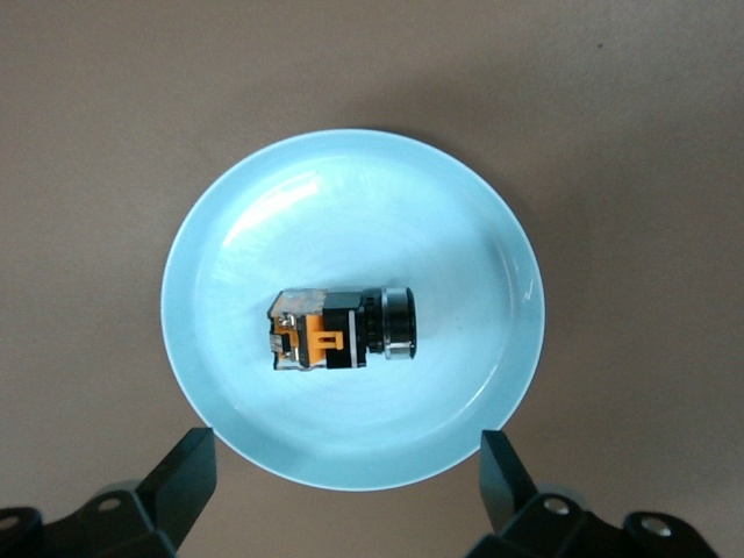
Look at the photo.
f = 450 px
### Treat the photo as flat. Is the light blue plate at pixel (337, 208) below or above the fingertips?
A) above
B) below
A) above

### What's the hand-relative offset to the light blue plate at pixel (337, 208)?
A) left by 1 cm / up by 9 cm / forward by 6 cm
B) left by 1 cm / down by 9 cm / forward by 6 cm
A) left by 1 cm / up by 9 cm / forward by 6 cm

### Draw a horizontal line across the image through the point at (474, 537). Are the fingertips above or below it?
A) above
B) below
A) above

